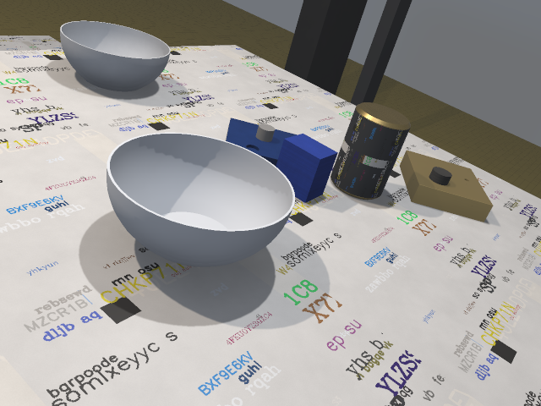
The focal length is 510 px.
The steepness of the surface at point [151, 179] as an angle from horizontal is 54°.
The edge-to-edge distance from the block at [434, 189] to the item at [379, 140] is 0.045 m.
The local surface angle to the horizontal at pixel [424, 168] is 0°.
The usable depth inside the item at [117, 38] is 0.061 m.
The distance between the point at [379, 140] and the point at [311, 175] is 0.098 m.
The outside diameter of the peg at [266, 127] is 0.024 m.
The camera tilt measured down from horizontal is 30°.
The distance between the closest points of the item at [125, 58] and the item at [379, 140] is 0.291 m.
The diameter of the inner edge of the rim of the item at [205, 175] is 0.162 m.
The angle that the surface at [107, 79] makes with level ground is 54°.
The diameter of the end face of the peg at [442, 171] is 0.028 m.
